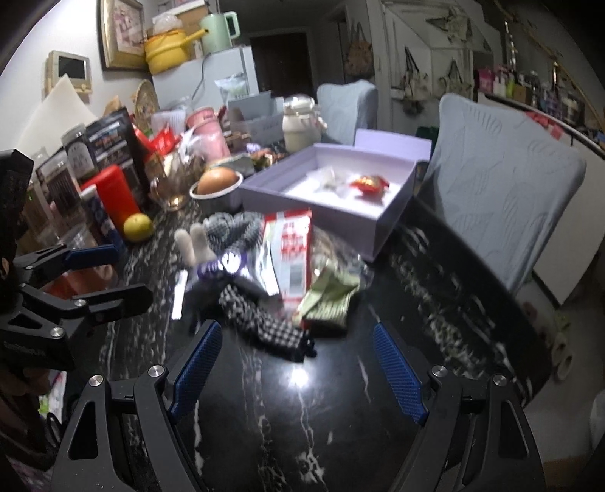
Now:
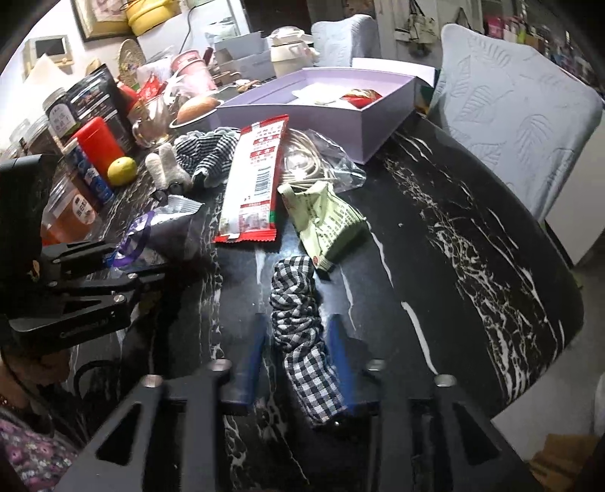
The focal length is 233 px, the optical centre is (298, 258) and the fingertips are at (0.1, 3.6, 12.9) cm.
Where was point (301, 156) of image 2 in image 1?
[322, 255]
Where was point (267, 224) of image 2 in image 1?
[302, 319]
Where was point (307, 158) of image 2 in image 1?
[327, 257]
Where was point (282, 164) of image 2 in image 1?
[309, 264]
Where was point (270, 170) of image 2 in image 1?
[302, 270]
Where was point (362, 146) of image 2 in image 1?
[374, 247]
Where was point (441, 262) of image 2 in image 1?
[432, 347]
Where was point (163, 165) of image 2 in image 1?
[194, 244]
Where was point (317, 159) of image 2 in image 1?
[335, 259]
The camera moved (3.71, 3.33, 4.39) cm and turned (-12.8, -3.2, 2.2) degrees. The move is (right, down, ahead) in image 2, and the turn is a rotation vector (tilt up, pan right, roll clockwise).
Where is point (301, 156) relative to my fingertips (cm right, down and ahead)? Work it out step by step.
Same point in image 1: (322, 255)
Lens distortion: too large to triangulate
Estimated depth ≈ 19.5 cm
Right of the camera ≈ 0.3 cm
Down from the camera ≈ -9.2 cm
From the fingertips = (right, down, depth) - fingertips = (0.3, -9.2, 19.5) - (0.1, 3.6, 12.9) = (0.2, -12.8, 6.6) cm
If I closed now, would that point be between the fingertips? no
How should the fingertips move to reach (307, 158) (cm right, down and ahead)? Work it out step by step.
Same point in image 1: (327, 257)
Lens distortion: too large to triangulate
Estimated depth ≈ 19.6 cm
Right of the camera ≈ 0.8 cm
Down from the camera ≈ -9.0 cm
From the fingertips = (right, down, depth) - fingertips = (0.8, -9.0, 19.6) - (0.1, 3.6, 12.9) = (0.7, -12.6, 6.7) cm
If I closed now, would that point be between the fingertips? no
